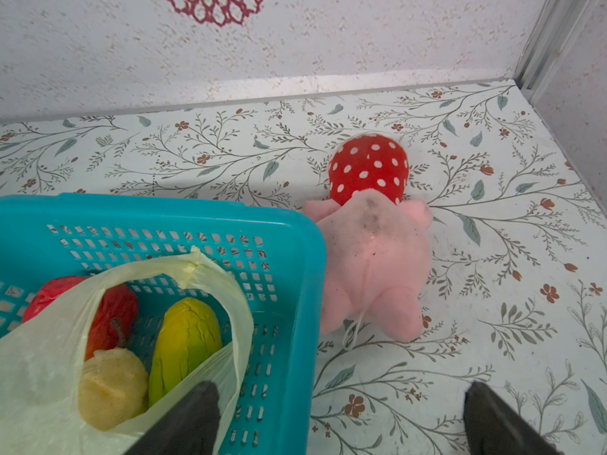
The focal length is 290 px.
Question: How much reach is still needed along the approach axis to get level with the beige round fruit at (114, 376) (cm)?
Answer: 7.1 cm.

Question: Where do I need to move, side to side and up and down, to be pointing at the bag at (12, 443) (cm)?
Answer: The offset is 18.0 cm to the left and 8.2 cm down.

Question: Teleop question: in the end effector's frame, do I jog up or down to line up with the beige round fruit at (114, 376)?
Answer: For pointing at the beige round fruit at (114, 376), the required vertical shift in the end effector's frame is down.

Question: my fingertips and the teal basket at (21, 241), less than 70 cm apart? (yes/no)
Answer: Yes

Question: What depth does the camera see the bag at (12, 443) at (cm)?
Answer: Roughly 16.1 cm from the viewpoint.

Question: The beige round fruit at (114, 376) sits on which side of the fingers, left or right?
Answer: Looks like left.

